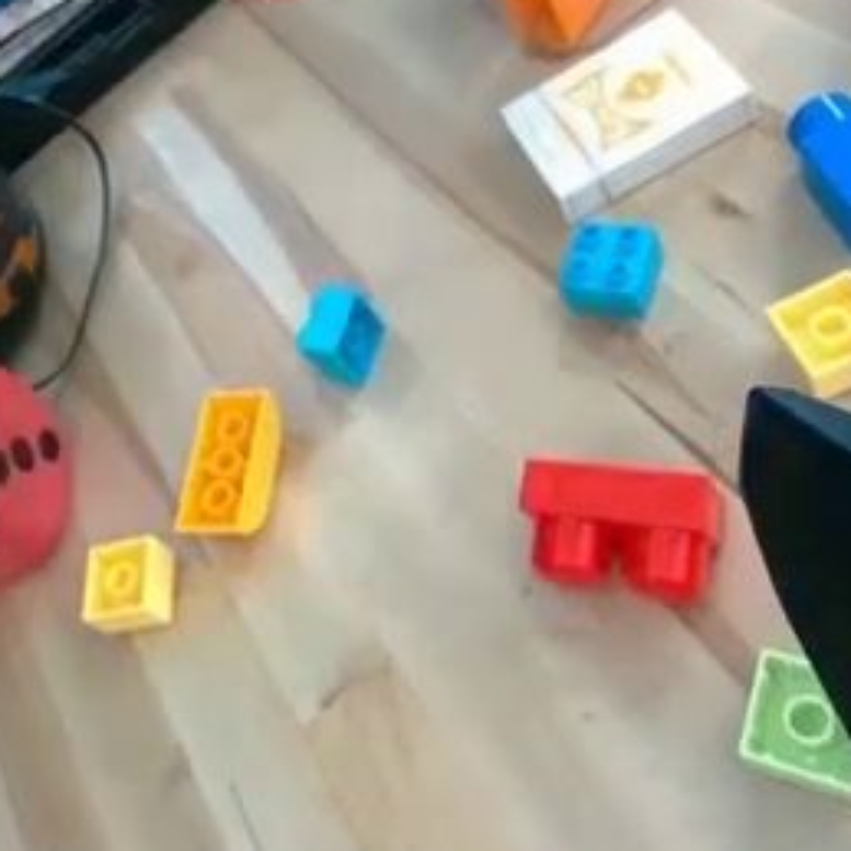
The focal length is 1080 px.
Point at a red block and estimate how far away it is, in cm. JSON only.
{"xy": [619, 514], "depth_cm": 35.6}
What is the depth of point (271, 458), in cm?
46.1
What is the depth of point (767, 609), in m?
0.347
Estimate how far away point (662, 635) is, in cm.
35.8
